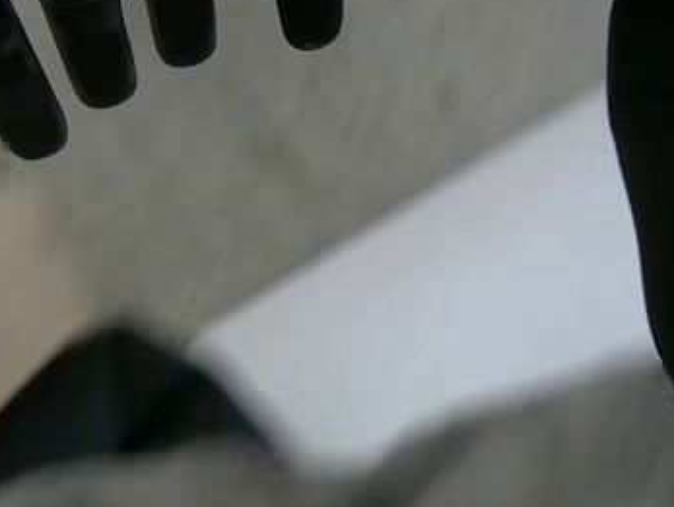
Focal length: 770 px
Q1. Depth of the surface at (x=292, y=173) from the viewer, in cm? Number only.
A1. 68.1

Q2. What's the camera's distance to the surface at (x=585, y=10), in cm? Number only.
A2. 79.8

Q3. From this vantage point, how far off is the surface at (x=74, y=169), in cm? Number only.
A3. 60.3

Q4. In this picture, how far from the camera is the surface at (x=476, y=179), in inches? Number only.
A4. 28.7

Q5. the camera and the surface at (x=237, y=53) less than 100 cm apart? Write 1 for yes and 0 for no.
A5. 1

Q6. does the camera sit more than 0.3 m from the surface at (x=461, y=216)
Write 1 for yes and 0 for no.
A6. 1

